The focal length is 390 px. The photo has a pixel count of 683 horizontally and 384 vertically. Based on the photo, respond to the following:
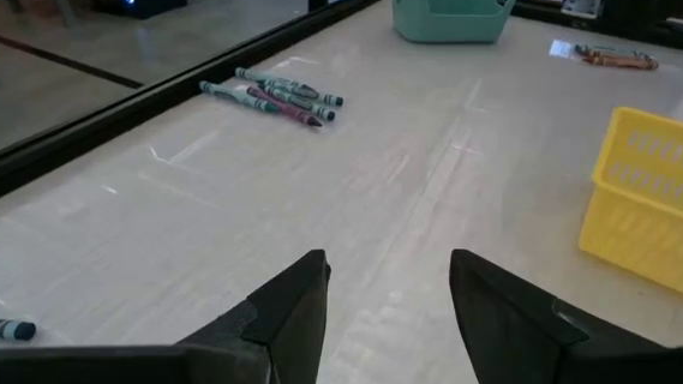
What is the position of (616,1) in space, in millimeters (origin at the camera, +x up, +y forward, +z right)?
(286, 574, 414)

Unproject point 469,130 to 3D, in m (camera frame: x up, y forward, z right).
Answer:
(0.058, 0.361, 0.120)

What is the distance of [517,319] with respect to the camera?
0.069 meters

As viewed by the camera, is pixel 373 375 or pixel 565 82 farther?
pixel 565 82

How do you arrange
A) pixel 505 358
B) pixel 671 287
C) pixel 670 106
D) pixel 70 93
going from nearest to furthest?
pixel 505 358 → pixel 671 287 → pixel 670 106 → pixel 70 93

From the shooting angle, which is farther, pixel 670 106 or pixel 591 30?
pixel 591 30

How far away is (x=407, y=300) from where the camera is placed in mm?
214

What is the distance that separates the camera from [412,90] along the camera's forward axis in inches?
16.96

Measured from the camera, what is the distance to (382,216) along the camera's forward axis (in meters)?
0.265

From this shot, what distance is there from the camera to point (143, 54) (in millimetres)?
1891

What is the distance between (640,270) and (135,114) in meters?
0.402

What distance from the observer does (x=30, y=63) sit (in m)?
1.885

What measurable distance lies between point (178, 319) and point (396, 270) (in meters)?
0.123

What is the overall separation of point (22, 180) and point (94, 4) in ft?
8.818

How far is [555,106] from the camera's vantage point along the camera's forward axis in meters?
0.413

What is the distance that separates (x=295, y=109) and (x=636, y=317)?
0.303 metres

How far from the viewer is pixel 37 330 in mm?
199

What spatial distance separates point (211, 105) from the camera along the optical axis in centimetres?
38.3

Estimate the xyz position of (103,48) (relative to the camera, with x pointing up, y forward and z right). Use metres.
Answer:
(0.703, 1.941, -1.164)

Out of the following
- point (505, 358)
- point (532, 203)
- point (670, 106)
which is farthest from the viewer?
point (670, 106)

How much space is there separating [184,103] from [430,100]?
249 millimetres

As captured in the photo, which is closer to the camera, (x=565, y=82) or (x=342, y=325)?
(x=342, y=325)

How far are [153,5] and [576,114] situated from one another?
2.537 m
